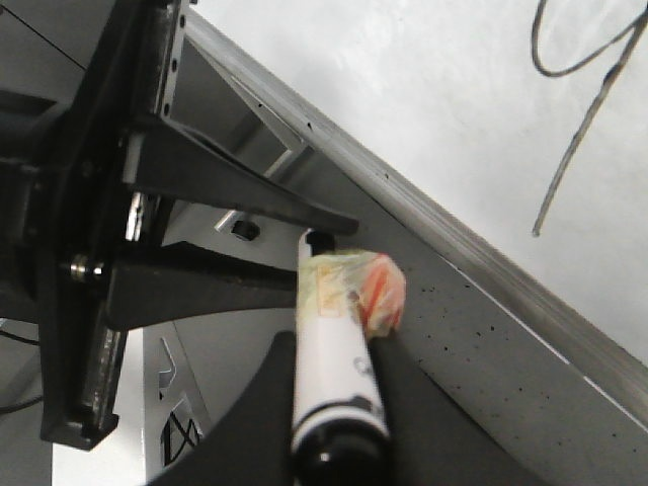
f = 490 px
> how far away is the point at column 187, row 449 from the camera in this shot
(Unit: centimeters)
Approximately 52.0 centimeters
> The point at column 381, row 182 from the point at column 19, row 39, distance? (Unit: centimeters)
Approximately 83.4 centimeters
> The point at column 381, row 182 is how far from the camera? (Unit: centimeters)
Approximately 26.1 centimeters
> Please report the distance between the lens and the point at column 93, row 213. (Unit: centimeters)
Approximately 14.4 centimeters
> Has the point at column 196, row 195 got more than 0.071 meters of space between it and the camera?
Yes
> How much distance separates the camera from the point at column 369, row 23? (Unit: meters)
Approximately 0.231 meters
